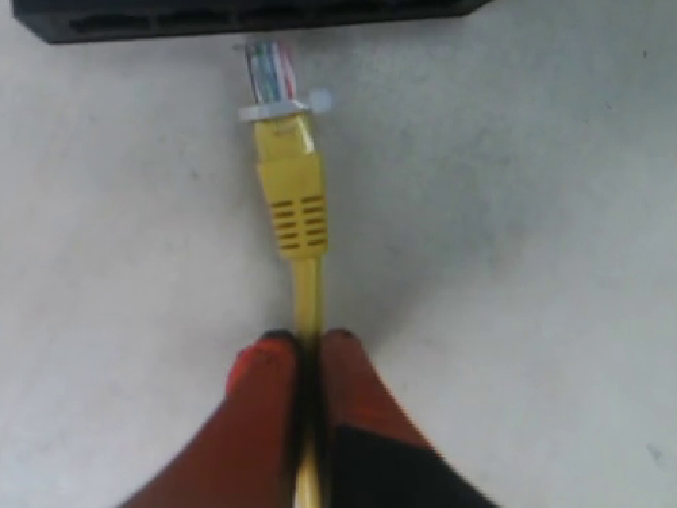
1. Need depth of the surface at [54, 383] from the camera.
12.4 centimeters
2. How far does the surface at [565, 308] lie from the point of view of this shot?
14.5 centimeters
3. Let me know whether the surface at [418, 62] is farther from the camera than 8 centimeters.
yes
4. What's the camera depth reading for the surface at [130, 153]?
12.2 centimeters
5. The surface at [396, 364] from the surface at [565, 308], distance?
3.8 centimeters
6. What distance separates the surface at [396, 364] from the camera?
13.8 centimeters
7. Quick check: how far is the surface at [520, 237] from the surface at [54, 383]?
9.6 centimeters
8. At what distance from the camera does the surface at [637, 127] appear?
14.4 centimeters
